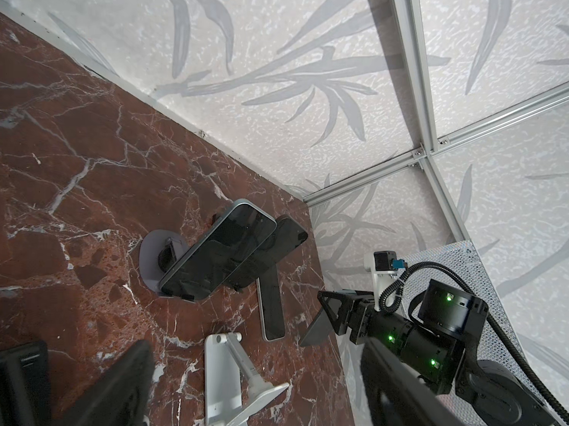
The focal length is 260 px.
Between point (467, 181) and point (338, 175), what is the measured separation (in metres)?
0.330

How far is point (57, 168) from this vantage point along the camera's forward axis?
258 mm

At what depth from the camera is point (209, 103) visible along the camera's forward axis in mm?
483

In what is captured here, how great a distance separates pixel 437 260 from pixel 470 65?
1.249ft

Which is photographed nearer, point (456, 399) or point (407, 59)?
point (407, 59)

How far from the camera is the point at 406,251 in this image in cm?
76.2

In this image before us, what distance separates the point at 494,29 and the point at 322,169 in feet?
1.435

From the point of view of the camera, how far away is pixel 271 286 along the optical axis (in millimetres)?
534

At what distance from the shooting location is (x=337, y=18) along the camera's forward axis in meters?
0.405

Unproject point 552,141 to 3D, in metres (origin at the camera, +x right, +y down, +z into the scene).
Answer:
(0.611, -0.155, 0.659)

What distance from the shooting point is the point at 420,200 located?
769 mm

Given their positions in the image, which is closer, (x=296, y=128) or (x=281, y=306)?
(x=281, y=306)

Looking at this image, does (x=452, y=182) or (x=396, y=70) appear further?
(x=452, y=182)

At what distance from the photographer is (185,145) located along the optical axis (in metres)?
0.450

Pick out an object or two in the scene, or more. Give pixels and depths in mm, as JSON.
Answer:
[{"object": "white phone stand", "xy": [225, 379], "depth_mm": 360}]

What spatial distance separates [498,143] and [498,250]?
25.4 cm

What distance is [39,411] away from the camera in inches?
7.48

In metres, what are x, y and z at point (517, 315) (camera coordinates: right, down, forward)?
(0.505, 0.209, 0.628)
